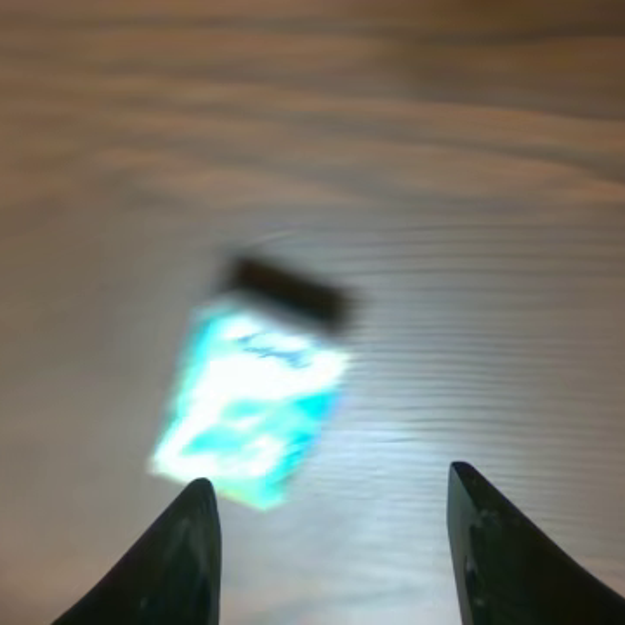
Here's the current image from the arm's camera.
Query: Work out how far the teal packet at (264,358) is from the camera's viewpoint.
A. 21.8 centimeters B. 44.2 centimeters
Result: A.
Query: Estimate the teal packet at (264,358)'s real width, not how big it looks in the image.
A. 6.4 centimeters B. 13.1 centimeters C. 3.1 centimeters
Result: A.
